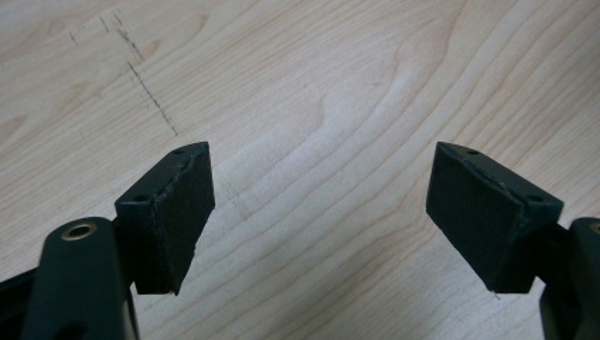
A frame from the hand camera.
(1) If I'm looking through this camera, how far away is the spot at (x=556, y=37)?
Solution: roughly 6.5 in
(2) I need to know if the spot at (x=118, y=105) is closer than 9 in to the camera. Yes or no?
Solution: yes
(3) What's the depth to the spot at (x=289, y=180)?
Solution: roughly 5.8 in
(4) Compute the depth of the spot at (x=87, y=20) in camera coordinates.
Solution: roughly 7.8 in
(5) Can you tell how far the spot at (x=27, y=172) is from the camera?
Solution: roughly 6.2 in
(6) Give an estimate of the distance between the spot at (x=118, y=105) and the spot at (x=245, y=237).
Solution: roughly 4.2 in
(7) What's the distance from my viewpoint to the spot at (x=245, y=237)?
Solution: roughly 5.5 in
